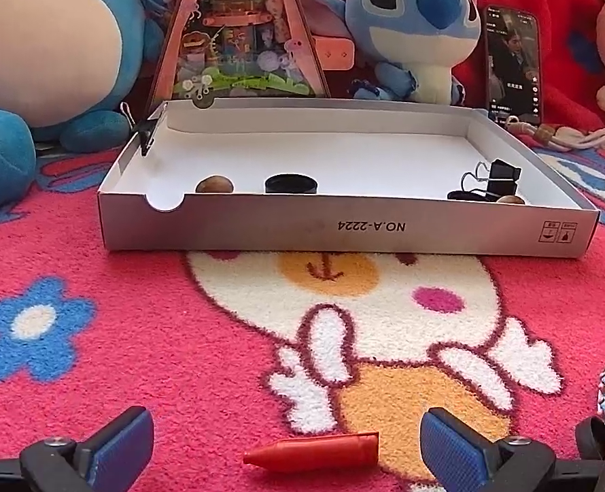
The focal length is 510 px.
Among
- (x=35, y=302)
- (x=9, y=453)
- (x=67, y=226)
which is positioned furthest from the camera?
(x=67, y=226)

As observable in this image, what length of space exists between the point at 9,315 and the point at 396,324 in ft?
0.606

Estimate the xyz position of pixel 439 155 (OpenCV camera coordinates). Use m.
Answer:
(0.119, -0.080, 0.428)

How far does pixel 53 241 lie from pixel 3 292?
0.051 m

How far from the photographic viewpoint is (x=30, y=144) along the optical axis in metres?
0.324

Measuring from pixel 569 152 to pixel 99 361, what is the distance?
507 mm

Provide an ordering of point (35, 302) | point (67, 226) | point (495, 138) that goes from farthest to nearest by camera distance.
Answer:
point (495, 138) → point (67, 226) → point (35, 302)

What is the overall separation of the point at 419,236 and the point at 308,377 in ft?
0.382

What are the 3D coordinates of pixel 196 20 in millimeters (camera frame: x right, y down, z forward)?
(-96, -211, 431)

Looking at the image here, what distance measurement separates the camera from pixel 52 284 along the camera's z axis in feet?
0.784

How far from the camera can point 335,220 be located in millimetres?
266

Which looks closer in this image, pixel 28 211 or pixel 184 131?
pixel 28 211

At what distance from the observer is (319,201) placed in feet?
0.852

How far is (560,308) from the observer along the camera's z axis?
0.812ft

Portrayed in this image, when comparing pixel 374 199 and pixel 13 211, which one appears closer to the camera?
pixel 374 199

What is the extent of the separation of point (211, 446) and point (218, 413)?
1.6 centimetres

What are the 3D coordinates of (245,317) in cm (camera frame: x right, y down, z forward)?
(-2.6, 3.2, 22.6)

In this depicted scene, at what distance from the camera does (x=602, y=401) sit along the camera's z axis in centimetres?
18.3

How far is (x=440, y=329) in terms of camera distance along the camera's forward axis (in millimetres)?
226

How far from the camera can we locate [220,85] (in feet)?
1.481

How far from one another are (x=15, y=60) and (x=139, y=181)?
154mm

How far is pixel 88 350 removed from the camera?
7.87 inches

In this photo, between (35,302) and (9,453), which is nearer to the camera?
(9,453)
